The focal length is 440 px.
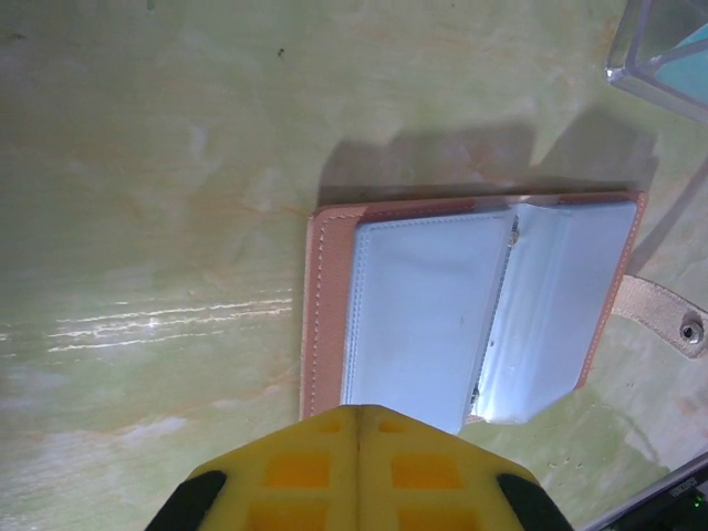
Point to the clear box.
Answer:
(664, 55)

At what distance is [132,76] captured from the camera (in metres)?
0.091

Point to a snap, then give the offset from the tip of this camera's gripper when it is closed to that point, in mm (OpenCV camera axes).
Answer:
(664,315), offset (142, -6, 103)

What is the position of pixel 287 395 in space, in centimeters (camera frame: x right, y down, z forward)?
(-2.2, 4.3, 14.4)

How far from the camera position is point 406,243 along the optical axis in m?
0.131

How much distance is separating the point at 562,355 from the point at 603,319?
0.032 meters

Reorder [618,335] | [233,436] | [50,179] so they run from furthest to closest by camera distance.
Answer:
[618,335], [233,436], [50,179]

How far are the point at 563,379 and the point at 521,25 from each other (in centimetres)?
15.2

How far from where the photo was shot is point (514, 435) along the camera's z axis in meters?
0.226

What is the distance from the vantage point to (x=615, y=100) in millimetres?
164

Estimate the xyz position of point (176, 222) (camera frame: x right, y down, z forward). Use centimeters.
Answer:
(-4.4, -1.0, 10.6)

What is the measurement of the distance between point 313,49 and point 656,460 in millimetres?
417

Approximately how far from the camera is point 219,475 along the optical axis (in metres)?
0.064

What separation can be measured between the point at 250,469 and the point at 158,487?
0.090m

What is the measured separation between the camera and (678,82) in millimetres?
165

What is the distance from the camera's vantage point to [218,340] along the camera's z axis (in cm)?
12.4

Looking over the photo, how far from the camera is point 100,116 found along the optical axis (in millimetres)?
91

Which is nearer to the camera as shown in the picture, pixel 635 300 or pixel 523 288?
pixel 523 288

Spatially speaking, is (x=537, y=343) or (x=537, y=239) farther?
(x=537, y=343)
